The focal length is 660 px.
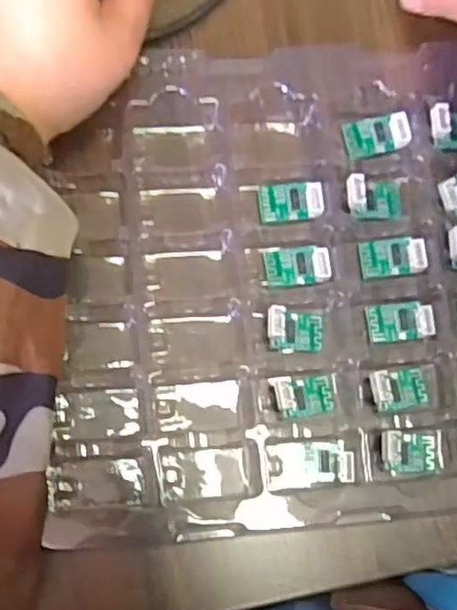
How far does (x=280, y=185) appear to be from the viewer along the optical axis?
0.320 metres

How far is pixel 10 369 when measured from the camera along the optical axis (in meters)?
0.233

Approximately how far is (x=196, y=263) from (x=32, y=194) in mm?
91

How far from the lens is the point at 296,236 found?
30.5 cm

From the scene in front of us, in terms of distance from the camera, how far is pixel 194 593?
26.8cm

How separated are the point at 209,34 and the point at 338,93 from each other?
0.217 feet

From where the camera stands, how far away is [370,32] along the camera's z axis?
0.351 metres

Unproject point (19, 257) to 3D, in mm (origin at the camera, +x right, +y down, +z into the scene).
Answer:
(-74, -16, 239)

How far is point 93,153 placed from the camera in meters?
0.319

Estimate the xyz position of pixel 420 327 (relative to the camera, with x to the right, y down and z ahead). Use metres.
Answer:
(0.086, 0.012, 0.308)

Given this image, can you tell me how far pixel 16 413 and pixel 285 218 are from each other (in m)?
0.151

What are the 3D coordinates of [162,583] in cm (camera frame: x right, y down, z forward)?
(-2.9, 12.0, 26.8)

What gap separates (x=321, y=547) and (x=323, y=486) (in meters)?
0.027

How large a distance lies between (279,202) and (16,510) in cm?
17.9

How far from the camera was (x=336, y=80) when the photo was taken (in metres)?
0.341

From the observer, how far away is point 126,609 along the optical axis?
26.5 cm

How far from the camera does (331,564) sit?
27.8 cm

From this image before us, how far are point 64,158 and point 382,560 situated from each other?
9.09 inches
